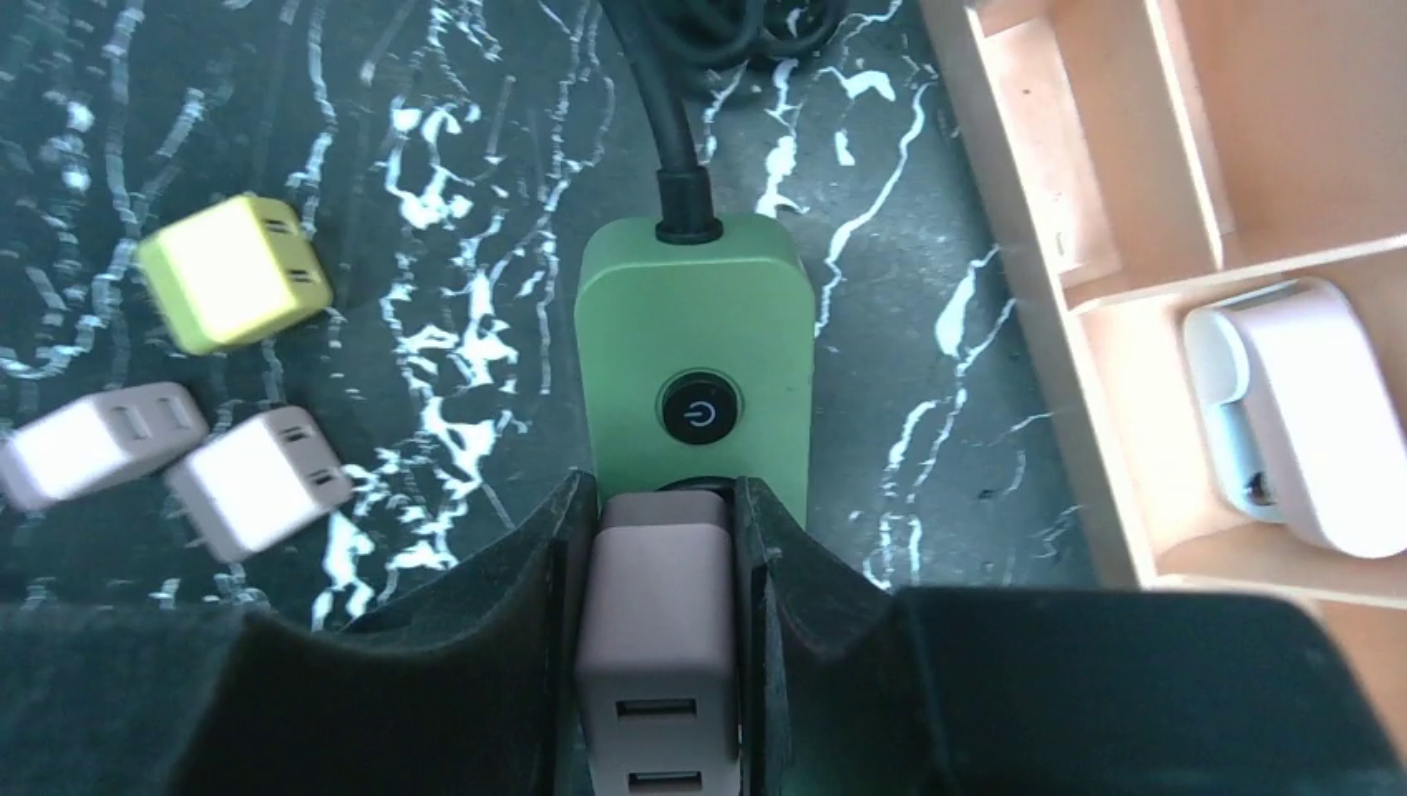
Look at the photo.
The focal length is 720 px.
**If the green socket strip were pushed to the yellow-ended block at [236, 282], would it move closer to the viewer or farther from the viewer?**
farther

**is the yellow-ended block at [236, 282] left or right of the green socket strip in this picture?**
left

**With the gripper fingers opening to 100 millimeters, is the yellow-ended block at [236, 282] narrow enough to fit between them? True or false?**
true

